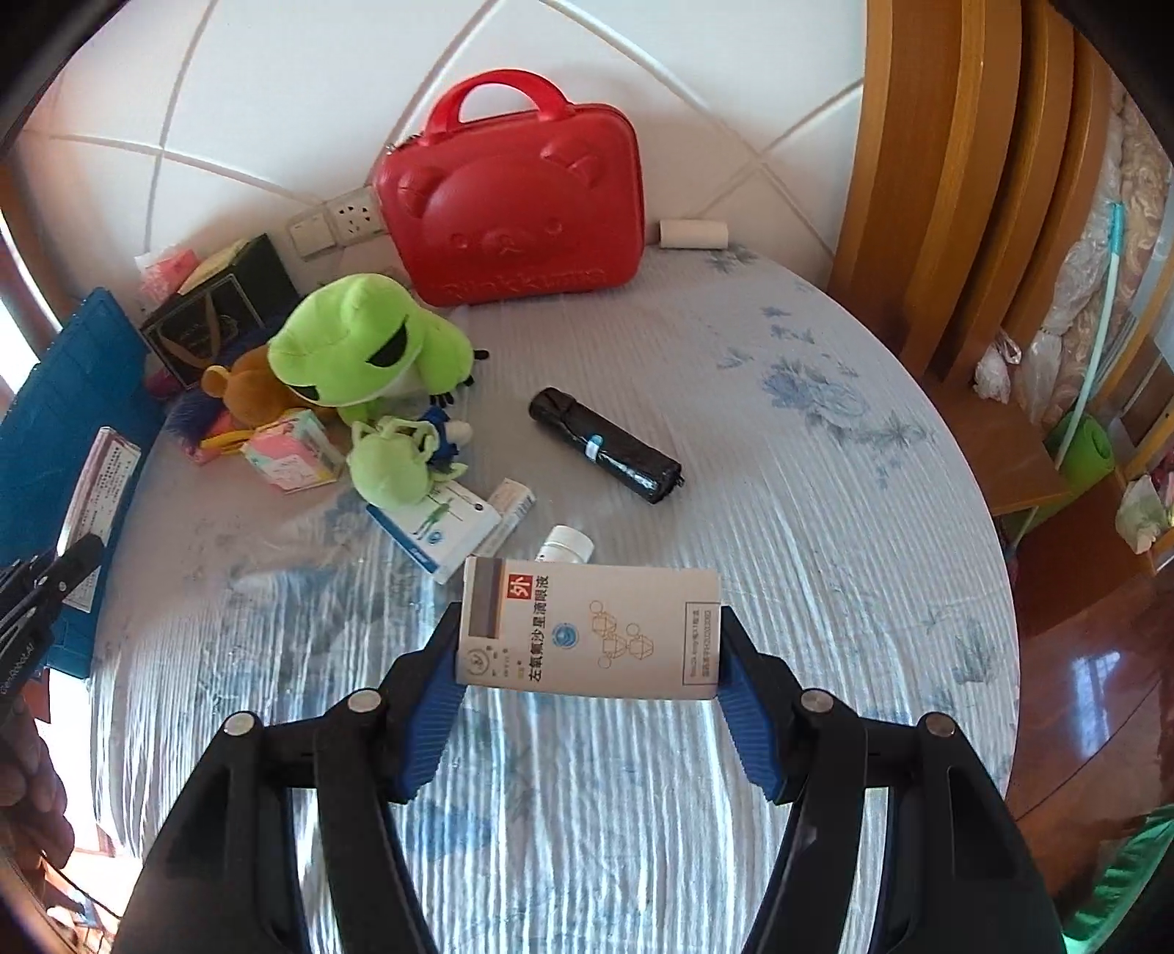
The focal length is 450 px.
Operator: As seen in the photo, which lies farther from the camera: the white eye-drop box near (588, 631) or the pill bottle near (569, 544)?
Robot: the pill bottle
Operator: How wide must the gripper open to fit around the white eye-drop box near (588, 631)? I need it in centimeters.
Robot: around 3.0 centimeters
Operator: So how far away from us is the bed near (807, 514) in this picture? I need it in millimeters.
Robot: around 346 millimeters
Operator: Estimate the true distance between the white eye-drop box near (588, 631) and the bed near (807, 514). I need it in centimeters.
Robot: around 31.1 centimeters
